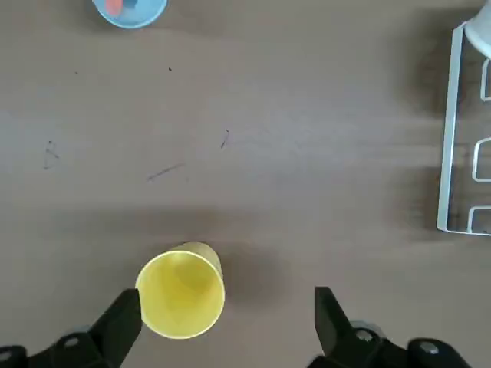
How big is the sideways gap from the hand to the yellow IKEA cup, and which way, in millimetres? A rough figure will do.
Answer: Left: 63 millimetres.
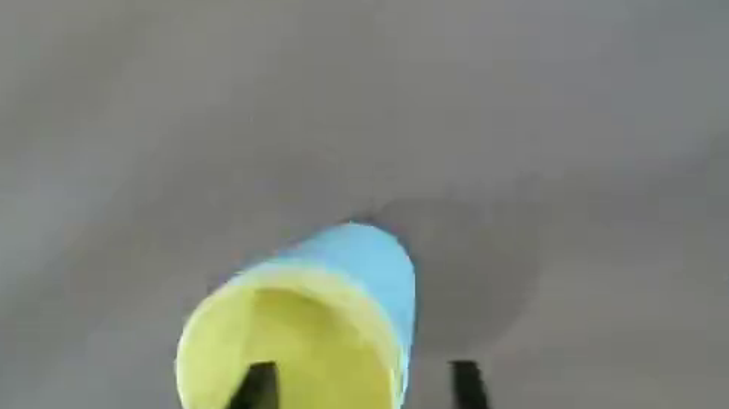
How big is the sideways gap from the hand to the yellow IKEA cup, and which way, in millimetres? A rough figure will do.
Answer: Left: 12 millimetres.
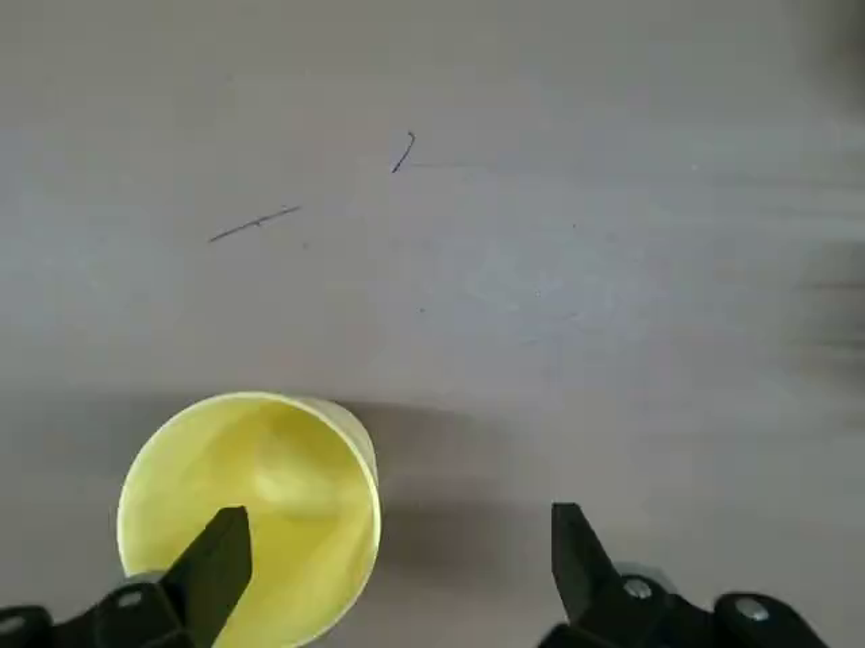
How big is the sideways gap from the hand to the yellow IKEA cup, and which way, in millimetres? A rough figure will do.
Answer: Left: 56 millimetres.
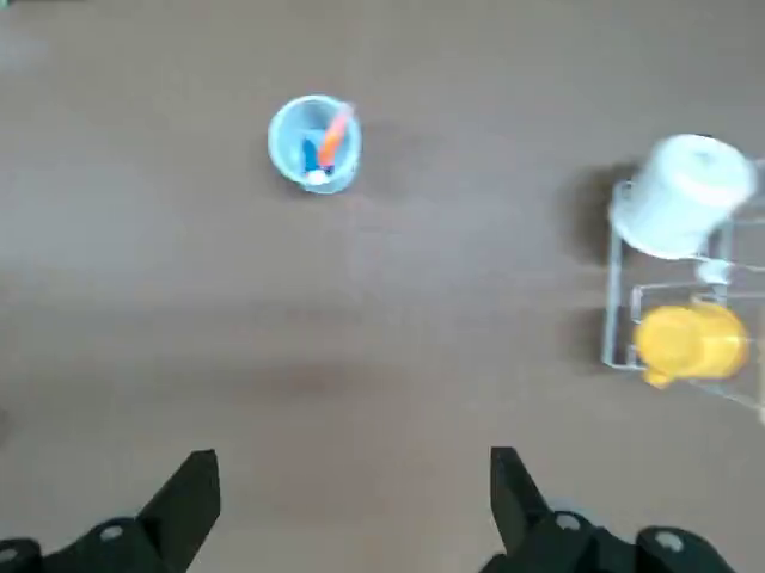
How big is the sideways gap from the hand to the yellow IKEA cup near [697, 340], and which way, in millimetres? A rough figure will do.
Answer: Right: 288 millimetres.
